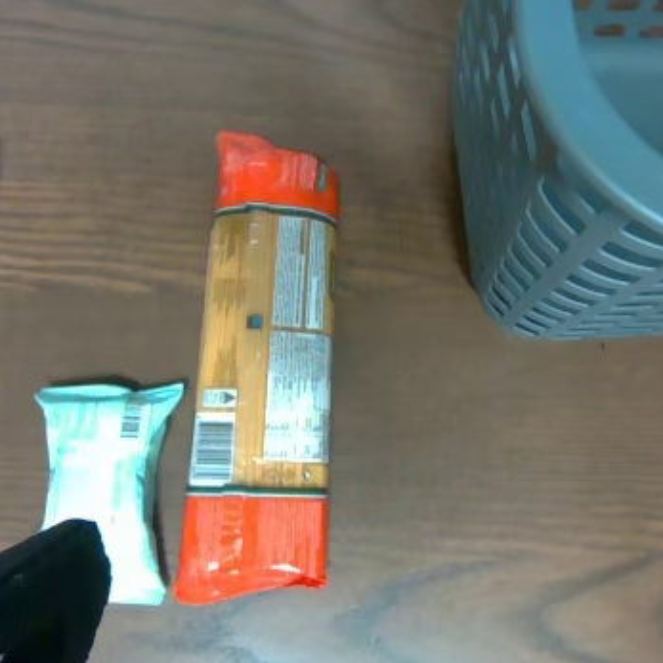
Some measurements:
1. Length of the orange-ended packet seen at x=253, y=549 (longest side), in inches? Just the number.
11.0
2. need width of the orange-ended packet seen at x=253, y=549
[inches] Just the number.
3.1
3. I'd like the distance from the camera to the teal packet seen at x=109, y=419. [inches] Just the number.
14.3
